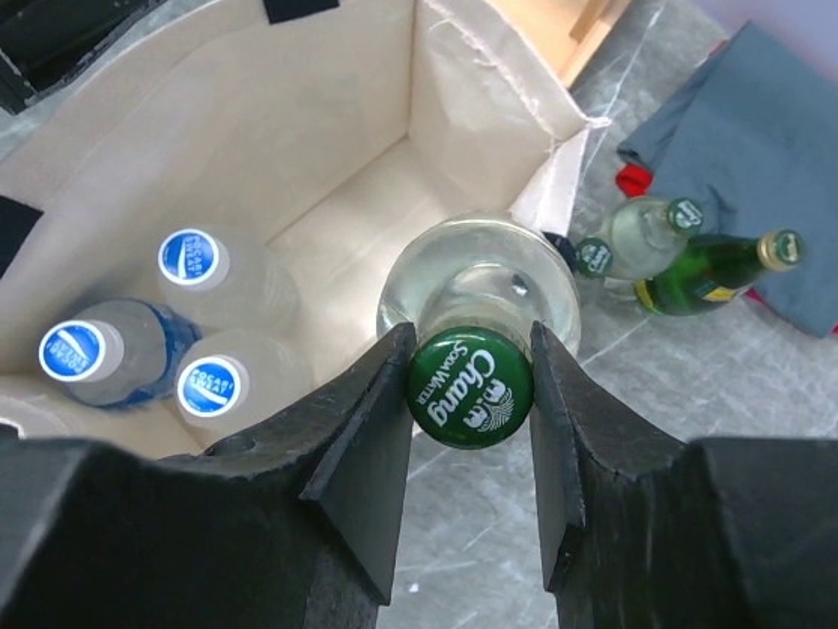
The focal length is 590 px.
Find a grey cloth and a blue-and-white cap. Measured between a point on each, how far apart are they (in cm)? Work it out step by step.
Grey cloth: pixel (760, 140), depth: about 56.4 cm
Blue-and-white cap: pixel (212, 388), depth: about 29.3 cm
Offset in the image plane: about 43.5 cm
Depth offset = 56.4 - 29.3 = 27.1 cm
Straight-line distance = sqrt(offset in the image plane^2 + depth offset^2) = sqrt(43.5^2 + 27.1^2) = 51.3 cm
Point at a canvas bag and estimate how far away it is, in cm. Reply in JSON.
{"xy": [336, 131], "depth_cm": 45.9}
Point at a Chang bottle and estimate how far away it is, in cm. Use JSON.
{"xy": [716, 267], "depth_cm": 45.1}
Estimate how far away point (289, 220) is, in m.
0.51
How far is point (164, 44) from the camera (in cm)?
28.3
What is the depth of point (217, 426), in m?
0.31
